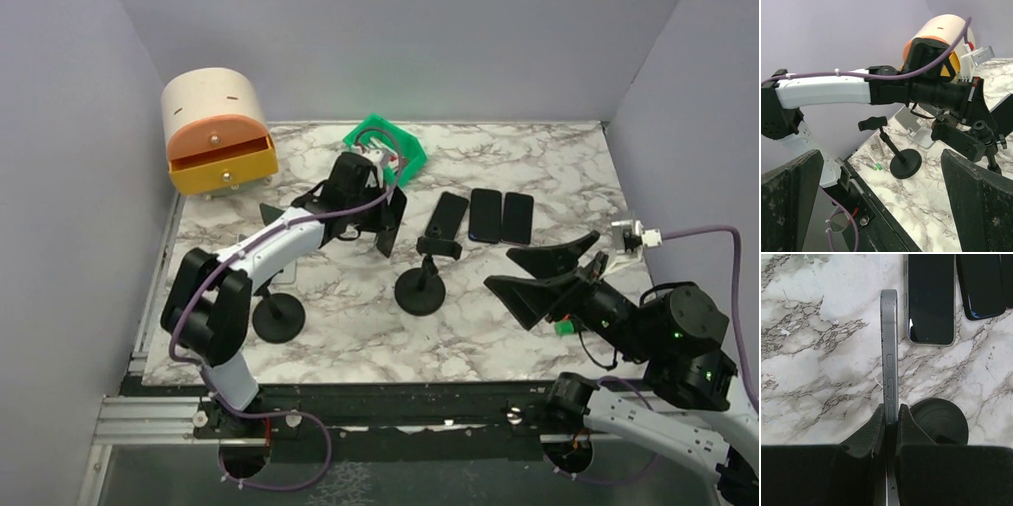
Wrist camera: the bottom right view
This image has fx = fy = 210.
Input: Give me the direct distance from the grey phone seen at <889, 353> to point <980, 490>. [metres] A rough figure will do.
Output: 0.08 m
Input: Camera-to-grey phone seen at <889, 353> range in metres? A rough figure will do.
Output: 0.10 m
Input: I want to know how far point <940, 307> is from the camera. [metres] A rough figure will do.
Output: 0.28 m
Input: Verify: point <789, 421> has smaller depth from the camera than point <980, 490>. (Y/N)
Output: N
Input: What's the camera depth reading for point <1007, 379> in metres? A rough figure will do.
Output: 0.33 m
